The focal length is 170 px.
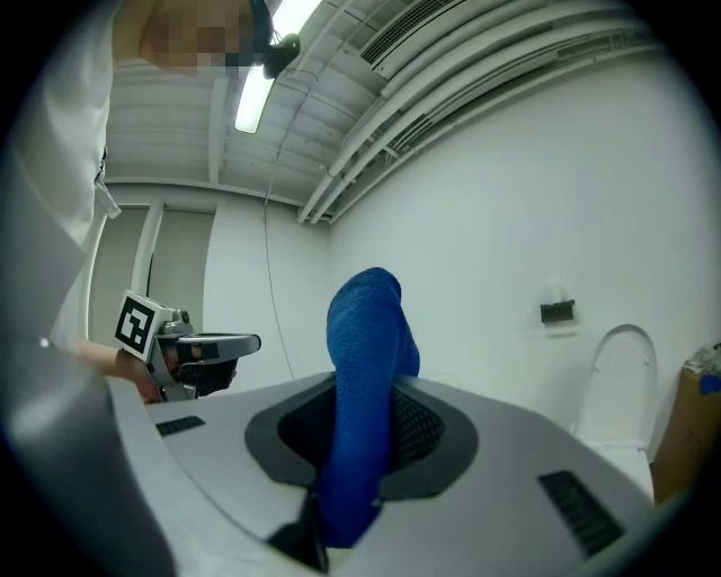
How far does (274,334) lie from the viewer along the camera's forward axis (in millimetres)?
1774

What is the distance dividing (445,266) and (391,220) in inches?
27.52

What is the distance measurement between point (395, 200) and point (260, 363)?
220.1 cm

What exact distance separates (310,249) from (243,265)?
875 millimetres

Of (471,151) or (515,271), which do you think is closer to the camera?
(515,271)

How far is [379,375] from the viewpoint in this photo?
0.083m

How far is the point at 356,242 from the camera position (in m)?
1.902

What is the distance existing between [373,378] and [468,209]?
124.0 centimetres

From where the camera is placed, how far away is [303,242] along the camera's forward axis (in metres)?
2.178

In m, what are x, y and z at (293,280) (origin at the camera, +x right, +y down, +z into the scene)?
(-0.887, -0.117, 2.017)

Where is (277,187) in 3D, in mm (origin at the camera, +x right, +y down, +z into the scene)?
(-1105, -1294, 1827)

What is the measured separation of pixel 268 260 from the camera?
186.5 centimetres

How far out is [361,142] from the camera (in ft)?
3.674

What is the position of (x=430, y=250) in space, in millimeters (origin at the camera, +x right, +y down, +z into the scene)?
(485, -284, 1180)

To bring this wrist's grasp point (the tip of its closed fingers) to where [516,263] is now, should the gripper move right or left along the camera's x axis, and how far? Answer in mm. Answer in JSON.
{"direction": "right", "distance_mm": 842}

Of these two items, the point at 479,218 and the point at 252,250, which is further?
the point at 252,250

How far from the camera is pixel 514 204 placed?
72.5 centimetres

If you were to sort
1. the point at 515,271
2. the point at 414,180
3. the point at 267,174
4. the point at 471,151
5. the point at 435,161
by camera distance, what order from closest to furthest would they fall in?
the point at 515,271 → the point at 471,151 → the point at 435,161 → the point at 414,180 → the point at 267,174

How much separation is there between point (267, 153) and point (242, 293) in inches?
60.83

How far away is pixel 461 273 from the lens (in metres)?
1.004

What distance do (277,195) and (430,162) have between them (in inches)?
69.58

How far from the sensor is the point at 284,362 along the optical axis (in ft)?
5.827

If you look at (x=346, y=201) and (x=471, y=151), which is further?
(x=346, y=201)

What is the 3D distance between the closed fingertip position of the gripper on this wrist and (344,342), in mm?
26

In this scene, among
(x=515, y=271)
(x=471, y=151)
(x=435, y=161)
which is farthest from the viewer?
(x=435, y=161)

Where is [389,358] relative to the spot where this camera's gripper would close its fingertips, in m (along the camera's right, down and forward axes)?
(0.021, -0.014, -0.017)

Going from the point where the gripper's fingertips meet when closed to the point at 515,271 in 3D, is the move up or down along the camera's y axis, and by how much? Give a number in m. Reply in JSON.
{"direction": "up", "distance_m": 0.154}
